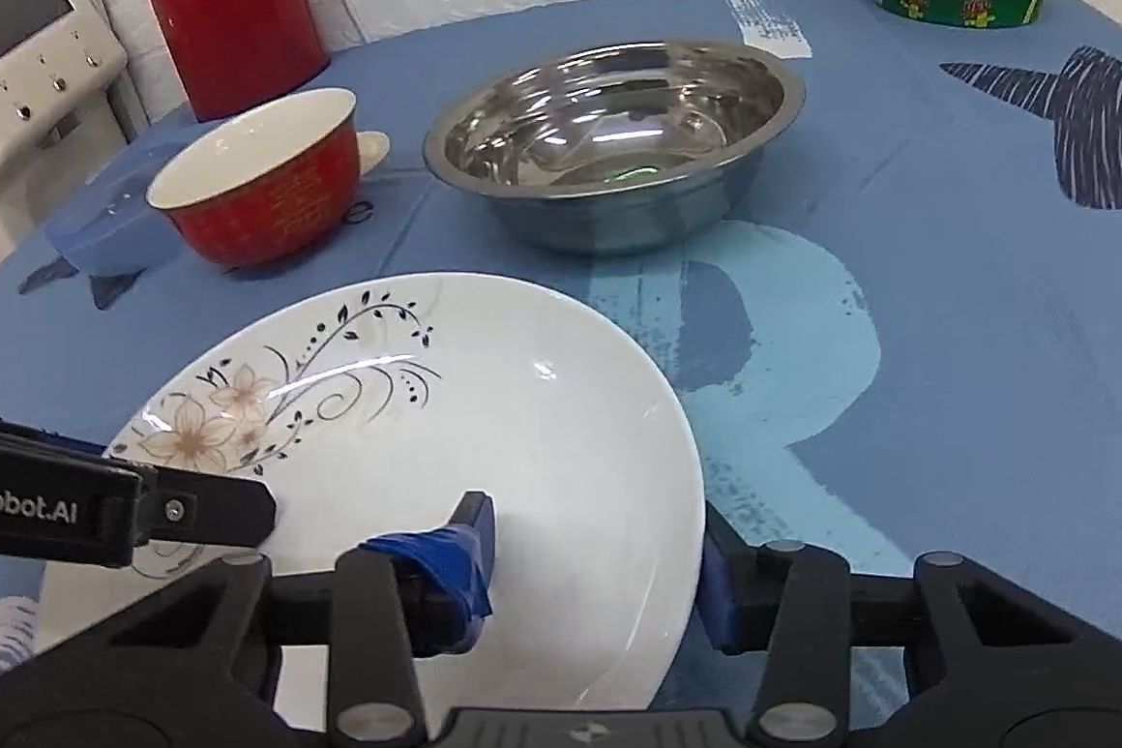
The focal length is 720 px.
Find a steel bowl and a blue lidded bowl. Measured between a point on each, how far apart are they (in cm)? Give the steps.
Steel bowl: pixel (611, 147), depth ~ 29.7 cm
Blue lidded bowl: pixel (103, 234), depth ~ 30.9 cm
Gap across the image ~ 26.4 cm
Depth gap = 30.9 - 29.7 = 1.2 cm
Total distance = sqrt(gap across the image**2 + depth gap**2) = sqrt(26.4**2 + 1.2**2) = 26.4 cm
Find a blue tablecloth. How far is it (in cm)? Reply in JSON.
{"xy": [1032, 384], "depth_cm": 17.9}
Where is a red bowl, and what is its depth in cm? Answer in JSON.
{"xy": [263, 176], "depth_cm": 26.1}
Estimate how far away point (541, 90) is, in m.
0.302
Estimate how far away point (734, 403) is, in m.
0.198
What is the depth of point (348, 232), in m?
0.319
